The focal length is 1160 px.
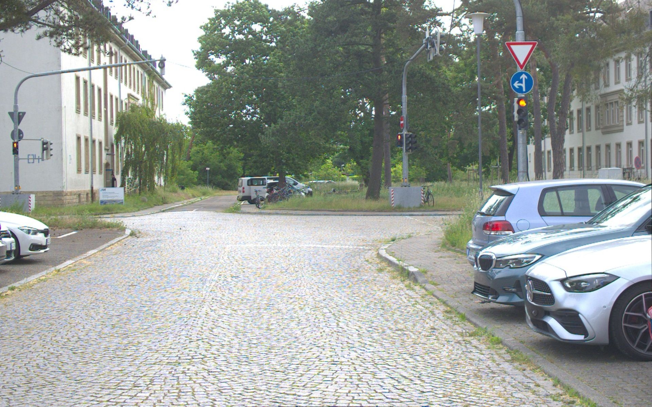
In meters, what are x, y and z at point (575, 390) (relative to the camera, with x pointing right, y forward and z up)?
(1.86, 8.59, -1.40)

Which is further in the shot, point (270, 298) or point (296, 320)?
point (270, 298)

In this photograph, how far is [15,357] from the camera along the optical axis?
33.6 ft

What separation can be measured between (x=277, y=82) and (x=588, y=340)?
60.5 meters

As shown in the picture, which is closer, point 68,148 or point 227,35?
point 68,148

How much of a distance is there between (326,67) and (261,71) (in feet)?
43.0

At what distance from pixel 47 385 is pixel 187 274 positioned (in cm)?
1043

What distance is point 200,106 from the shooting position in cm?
7339

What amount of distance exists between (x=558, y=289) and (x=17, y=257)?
12.6 metres

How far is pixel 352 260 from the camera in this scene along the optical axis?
74.1 ft

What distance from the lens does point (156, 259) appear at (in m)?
23.1

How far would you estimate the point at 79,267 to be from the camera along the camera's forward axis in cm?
2256

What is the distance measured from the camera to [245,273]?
19.0 metres

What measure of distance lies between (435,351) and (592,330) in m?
1.50

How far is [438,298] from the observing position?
15.5 metres

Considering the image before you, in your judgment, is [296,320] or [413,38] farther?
[413,38]

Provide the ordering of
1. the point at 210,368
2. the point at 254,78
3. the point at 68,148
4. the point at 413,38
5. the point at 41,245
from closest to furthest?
the point at 210,368, the point at 41,245, the point at 413,38, the point at 68,148, the point at 254,78

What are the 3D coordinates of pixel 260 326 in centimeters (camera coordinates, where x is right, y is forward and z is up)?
(-66, 1219, -132)

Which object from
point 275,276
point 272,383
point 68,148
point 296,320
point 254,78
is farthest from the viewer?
point 254,78

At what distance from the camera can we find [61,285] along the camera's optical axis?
18.2 metres

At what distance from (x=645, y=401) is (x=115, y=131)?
2855 inches

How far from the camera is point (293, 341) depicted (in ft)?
35.7

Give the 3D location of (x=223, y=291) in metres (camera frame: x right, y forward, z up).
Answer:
(-1.38, 15.93, -1.25)
